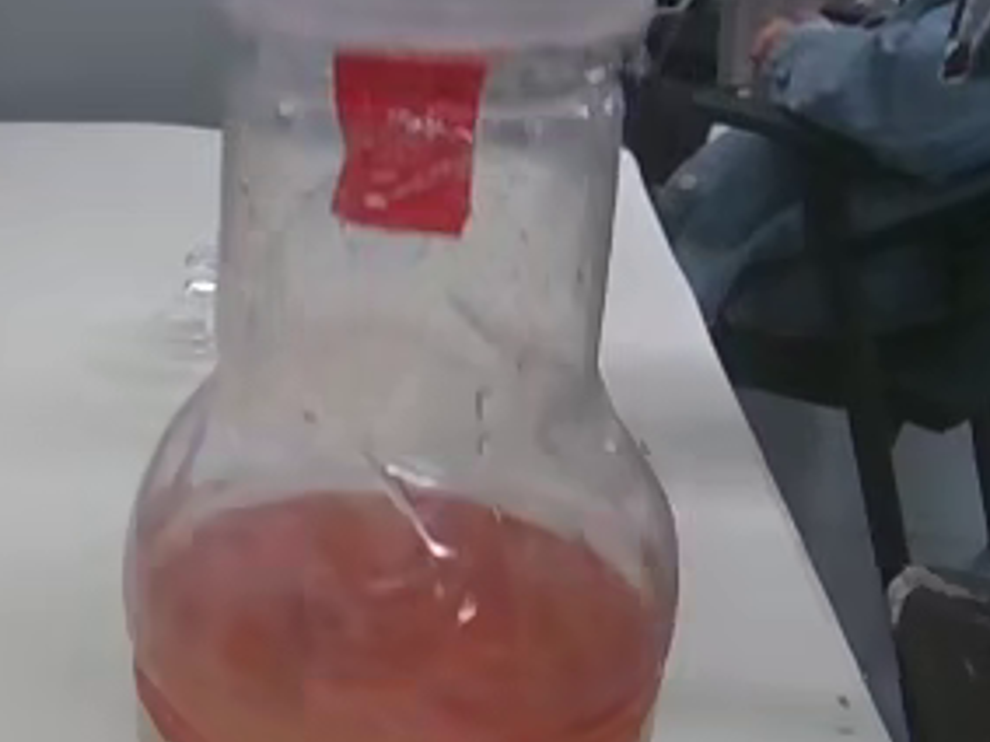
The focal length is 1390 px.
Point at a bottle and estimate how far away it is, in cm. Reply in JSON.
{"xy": [400, 561], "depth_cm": 13.6}
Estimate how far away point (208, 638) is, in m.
0.14
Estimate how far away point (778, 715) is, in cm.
31.8
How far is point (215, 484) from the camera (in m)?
0.15
